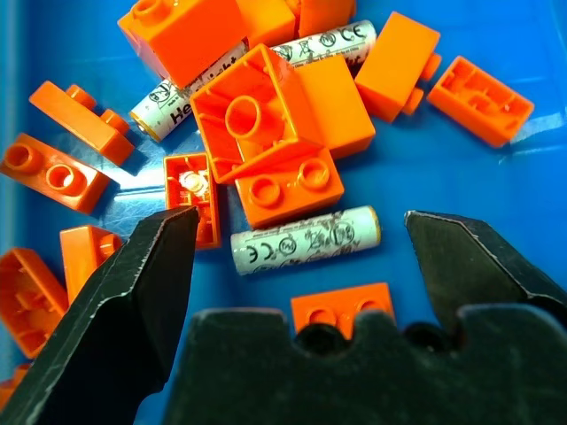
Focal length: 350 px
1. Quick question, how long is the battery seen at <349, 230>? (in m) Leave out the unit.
0.045
